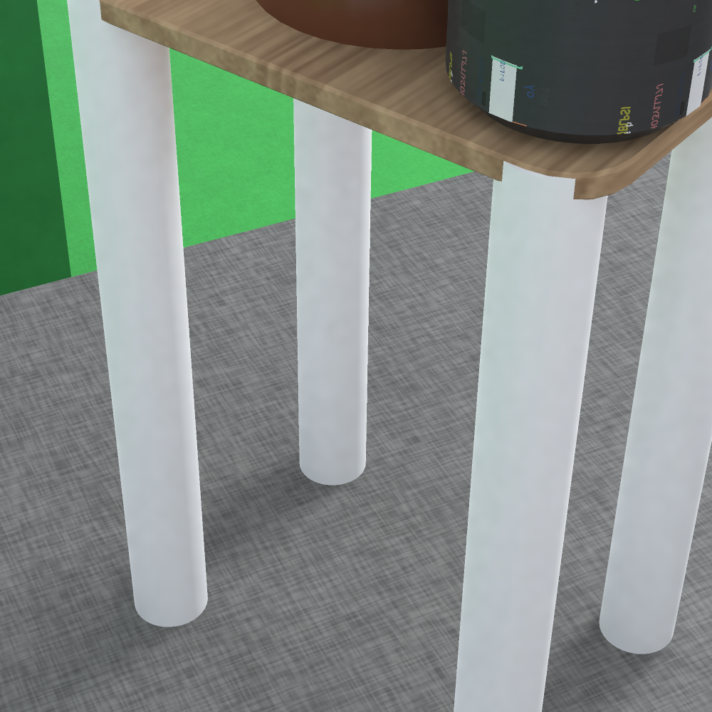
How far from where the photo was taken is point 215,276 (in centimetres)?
81.0

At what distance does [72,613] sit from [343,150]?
0.696ft

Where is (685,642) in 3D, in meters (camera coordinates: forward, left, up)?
(0.622, -0.128, -0.112)

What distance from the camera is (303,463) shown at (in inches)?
27.21

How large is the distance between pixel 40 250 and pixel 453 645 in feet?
4.18

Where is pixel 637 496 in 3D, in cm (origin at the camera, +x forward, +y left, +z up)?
(57.1, -10.1, -5.0)

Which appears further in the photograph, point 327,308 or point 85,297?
point 85,297

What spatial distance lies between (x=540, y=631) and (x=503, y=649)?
0.01 meters

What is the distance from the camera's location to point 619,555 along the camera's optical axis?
23.40 inches

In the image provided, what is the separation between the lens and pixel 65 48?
2687 millimetres

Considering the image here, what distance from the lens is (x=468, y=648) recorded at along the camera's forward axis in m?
0.50

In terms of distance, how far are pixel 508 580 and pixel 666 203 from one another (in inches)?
5.11

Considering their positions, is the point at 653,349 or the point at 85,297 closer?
the point at 653,349

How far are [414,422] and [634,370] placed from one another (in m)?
0.11

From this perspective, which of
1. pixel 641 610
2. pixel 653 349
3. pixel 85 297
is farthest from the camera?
pixel 85 297

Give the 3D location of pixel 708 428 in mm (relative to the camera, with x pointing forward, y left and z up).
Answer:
(550, -122, -25)

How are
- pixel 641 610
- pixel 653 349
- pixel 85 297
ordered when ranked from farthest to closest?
pixel 85 297, pixel 641 610, pixel 653 349

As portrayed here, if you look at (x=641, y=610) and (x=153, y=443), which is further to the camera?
(x=641, y=610)

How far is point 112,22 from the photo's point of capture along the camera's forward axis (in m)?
0.46

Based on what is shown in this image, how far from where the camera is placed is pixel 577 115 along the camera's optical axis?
1.268 feet

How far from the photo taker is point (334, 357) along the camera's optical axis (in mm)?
646

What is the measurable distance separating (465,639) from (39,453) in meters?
0.27

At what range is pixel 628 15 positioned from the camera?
37.0cm
